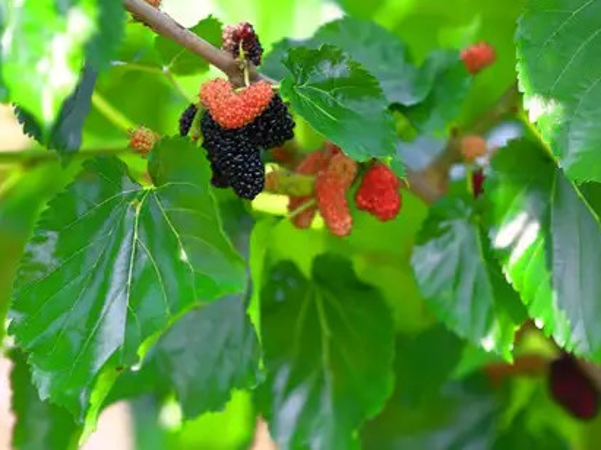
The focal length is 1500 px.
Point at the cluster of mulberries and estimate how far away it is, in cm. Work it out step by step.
Location: (338, 189)
Opposite edges: (290, 197), (398, 192)
Apparent span = sqrt((398 - 290)**2 + (197 - 192)**2) = 108 px
Physical span ~ 3.2 cm
Depth = focal length * physical span / apparent span = 1500 * 3.2 / 108 = 44.4 cm
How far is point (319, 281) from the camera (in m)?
0.49
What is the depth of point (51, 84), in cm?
35.1
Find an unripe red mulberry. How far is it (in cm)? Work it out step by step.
Location: (335, 193)
Opposite edges: (335, 234), (338, 152)
Apparent span = sqrt((338 - 335)**2 + (234 - 152)**2) = 82 px
Physical span ~ 2.4 cm
Depth = focal length * physical span / apparent span = 1500 * 2.4 / 82 = 43.9 cm
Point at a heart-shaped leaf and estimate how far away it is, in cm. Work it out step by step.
Location: (117, 271)
Opposite edges: (35, 382), (202, 157)
Apparent span = sqrt((202 - 35)**2 + (382 - 157)**2) = 280 px
Physical span ~ 7.5 cm
Depth = focal length * physical span / apparent span = 1500 * 7.5 / 280 = 40.2 cm
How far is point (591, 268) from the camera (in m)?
0.44
